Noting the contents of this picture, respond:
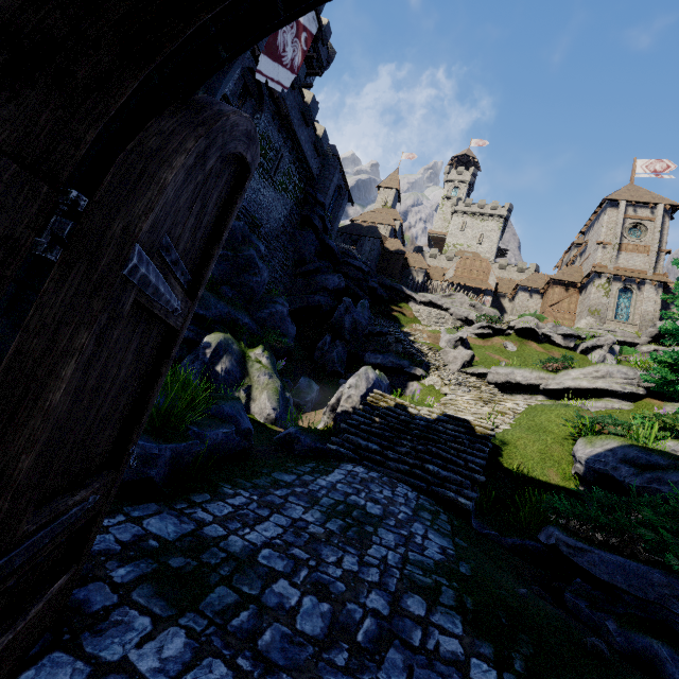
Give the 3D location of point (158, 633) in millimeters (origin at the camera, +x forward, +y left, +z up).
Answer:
(2271, 1210, -1970)

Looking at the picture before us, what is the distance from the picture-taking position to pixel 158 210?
4.46 feet

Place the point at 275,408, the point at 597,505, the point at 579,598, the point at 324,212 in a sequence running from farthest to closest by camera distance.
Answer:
the point at 324,212 → the point at 275,408 → the point at 597,505 → the point at 579,598

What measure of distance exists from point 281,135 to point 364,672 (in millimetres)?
28537

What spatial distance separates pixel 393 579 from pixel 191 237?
13.0ft

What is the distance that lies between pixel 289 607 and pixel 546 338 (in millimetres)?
31022

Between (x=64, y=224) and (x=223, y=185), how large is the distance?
54.4 inches

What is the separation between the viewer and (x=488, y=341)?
27.7 metres

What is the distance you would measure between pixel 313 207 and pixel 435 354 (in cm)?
1705

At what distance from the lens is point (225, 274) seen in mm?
17812

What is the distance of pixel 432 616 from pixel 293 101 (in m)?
29.3

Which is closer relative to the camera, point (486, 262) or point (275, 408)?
point (275, 408)

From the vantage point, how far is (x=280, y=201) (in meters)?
26.6

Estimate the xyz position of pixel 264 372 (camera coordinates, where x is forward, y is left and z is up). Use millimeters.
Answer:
(14039, 3093, -1382)

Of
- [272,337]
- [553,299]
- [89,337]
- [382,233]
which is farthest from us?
[382,233]

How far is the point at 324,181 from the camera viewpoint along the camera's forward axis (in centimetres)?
3297

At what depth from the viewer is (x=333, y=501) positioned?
5.50m

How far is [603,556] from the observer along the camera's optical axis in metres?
4.67

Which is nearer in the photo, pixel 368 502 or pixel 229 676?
pixel 229 676

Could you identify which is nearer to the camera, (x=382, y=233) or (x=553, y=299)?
(x=553, y=299)

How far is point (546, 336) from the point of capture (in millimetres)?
28016

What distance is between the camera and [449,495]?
7.34 m

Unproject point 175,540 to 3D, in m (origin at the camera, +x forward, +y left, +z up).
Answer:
(3.29, 1.59, -1.95)
